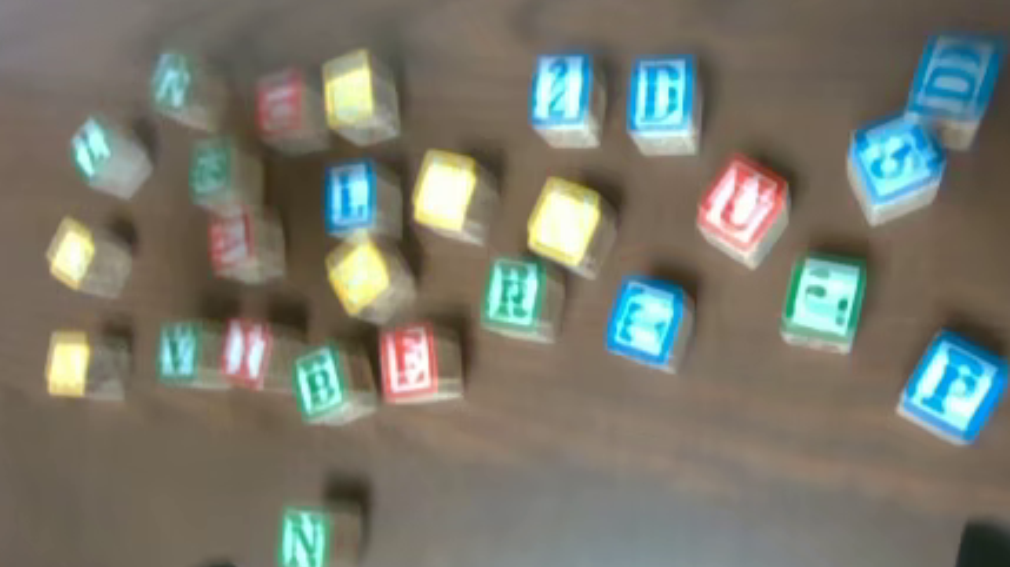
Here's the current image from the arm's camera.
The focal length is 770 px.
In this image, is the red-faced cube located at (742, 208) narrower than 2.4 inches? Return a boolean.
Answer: True
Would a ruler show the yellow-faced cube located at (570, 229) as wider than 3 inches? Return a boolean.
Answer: False
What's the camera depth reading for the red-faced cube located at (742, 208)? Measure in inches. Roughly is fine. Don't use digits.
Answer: Fourteen inches
